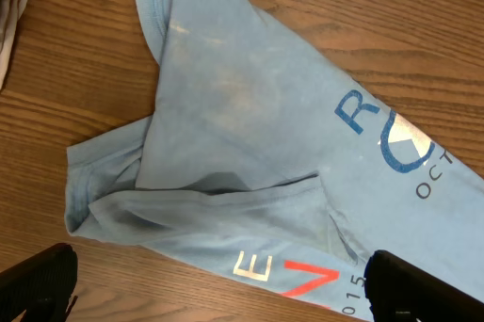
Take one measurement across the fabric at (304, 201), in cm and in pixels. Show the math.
True size ≈ 20.7 cm
Edges: (278, 292), (343, 72)
Size in pixels = √((343 - 278)² + (292 - 72)²) = 229 px
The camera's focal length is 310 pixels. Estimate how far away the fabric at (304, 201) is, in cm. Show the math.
Depth = focal length · true size / size in pixels = 310 · 20.7 / 229 = 28.0 cm
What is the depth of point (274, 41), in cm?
25.1
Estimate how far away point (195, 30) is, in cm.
24.3
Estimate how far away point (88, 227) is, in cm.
24.9
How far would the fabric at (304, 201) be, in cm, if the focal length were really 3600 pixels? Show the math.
Depth = focal length · true size / size in pixels = 3600 · 20.7 / 229 = 325.4 cm
